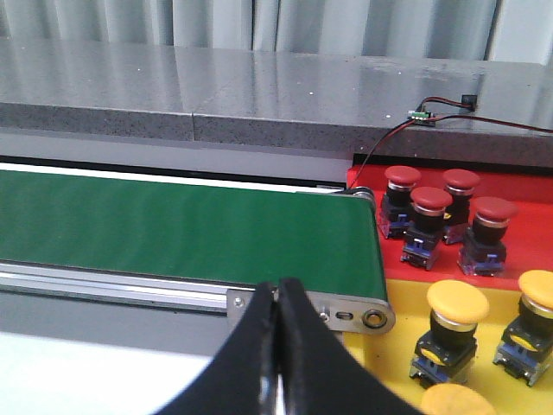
- Not the pixel distance, the real one: how far is the surface at x=206, y=335 from the surface at x=190, y=243? I need it in cm. Spell it out.
- Eight centimetres
- What's the distance from my viewpoint to the surface at x=224, y=393? I need it in cm. Spell it out.
- Seven centimetres
- What's the distance from my viewpoint to the surface at x=206, y=335? I need it in cm. Spell it out.
- Thirty-five centimetres
- What distance is the surface at x=47, y=215 from the camera at? I need it in cm. Spell it out.
- Thirty-seven centimetres
- Compute the norm of the vector from the surface at x=224, y=393 to the surface at x=47, y=215. I need it in cm. Spell it out.
- Thirty-six centimetres
- From where the camera is, is the surface at x=190, y=243 the more distant one compared to the surface at x=415, y=28?
- No
- what depth is the surface at x=199, y=280 at
I need it in cm. Spell it out.
- Thirty centimetres
